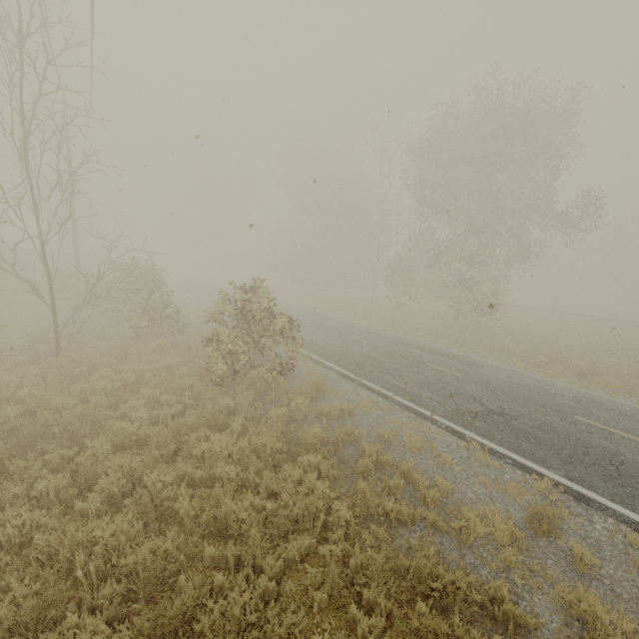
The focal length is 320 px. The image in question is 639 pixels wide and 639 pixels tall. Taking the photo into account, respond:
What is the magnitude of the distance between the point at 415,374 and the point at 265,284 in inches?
1296

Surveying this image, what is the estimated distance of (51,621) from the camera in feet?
11.5

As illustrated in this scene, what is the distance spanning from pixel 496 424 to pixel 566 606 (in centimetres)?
468

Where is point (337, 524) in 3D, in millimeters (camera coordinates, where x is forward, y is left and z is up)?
(5254, -304, -3374)

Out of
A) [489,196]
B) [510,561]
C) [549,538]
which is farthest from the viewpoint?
[489,196]

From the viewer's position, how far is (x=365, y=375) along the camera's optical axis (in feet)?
37.5

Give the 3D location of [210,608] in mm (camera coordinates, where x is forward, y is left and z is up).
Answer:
(3469, 1187, -3138)

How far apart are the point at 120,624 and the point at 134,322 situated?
11.9 m

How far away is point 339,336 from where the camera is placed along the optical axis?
16562 millimetres

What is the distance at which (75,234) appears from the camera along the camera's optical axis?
20172 millimetres

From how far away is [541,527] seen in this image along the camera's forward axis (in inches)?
201

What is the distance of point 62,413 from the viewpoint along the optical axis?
23.0ft

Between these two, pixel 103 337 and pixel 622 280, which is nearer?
pixel 103 337

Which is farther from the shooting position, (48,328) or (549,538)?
(48,328)

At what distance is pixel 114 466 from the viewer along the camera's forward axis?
5.55 meters

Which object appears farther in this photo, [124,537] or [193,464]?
[193,464]

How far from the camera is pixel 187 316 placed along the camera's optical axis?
768 inches

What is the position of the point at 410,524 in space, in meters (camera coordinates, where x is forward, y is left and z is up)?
(5.27, -1.51, -3.39)

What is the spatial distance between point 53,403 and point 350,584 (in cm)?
781

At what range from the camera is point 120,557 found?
4.27 meters

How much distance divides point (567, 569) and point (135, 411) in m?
8.47

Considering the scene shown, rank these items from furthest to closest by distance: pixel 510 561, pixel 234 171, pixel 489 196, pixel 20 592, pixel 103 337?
pixel 234 171 → pixel 489 196 → pixel 103 337 → pixel 510 561 → pixel 20 592
